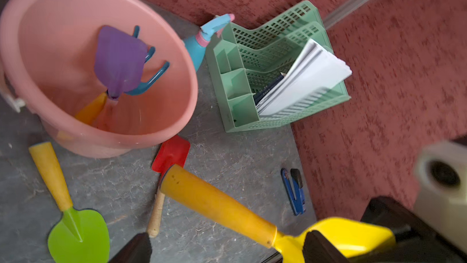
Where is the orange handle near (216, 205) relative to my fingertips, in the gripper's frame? 0.009 m left / 0.032 m down / 0.052 m forward
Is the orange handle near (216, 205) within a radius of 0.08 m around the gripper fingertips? yes
